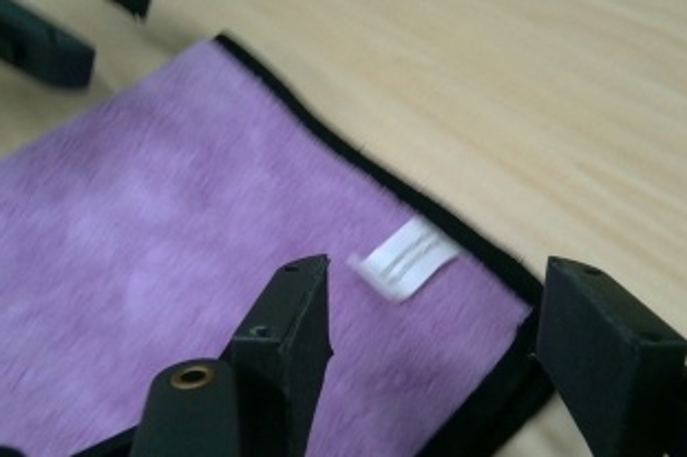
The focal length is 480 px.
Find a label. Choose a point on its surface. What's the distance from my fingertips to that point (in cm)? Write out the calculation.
Where the fingertips would meet: at (426, 283), depth ≈ 11.2 cm
Label: at (407, 257), depth ≈ 15.0 cm
Ahead = object depth − fingertip depth = 15.0 − 11.2 = 3.8 cm
Right of the fingertips ≈ -0.3 cm
Down from the fingertips ≈ -0.6 cm
Distance = √(ahead² + right² + down²) = √(3.8² + (-0.3)² + (-0.6)²) = 3.9 cm
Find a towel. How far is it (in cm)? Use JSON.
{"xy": [87, 266], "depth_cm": 16.0}
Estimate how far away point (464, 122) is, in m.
0.20
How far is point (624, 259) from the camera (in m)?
0.16
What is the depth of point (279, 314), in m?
0.08
